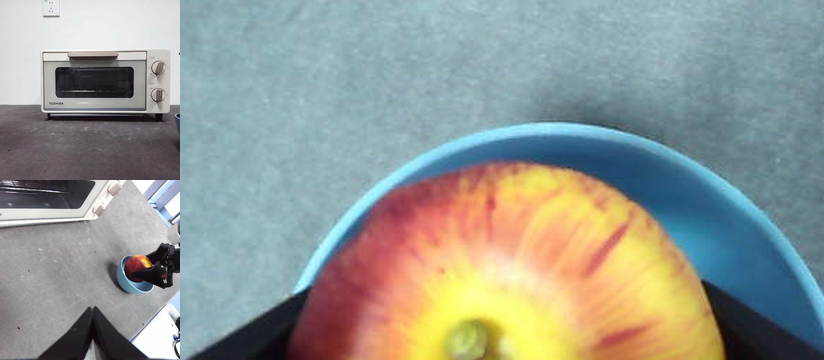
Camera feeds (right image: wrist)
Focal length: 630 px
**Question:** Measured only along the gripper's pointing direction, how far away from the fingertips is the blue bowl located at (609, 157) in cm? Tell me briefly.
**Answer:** Roughly 3.2cm ahead of the tips.

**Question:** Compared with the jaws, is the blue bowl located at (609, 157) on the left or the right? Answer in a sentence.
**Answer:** I'd say right.

